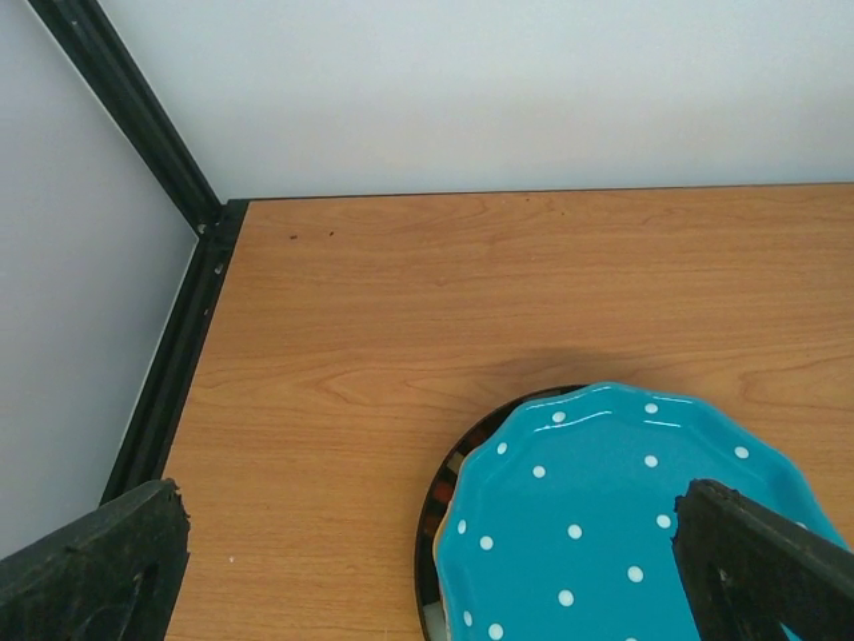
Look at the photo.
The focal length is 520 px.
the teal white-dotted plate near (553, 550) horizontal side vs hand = right
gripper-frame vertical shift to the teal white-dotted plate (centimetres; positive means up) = -16
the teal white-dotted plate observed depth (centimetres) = 28
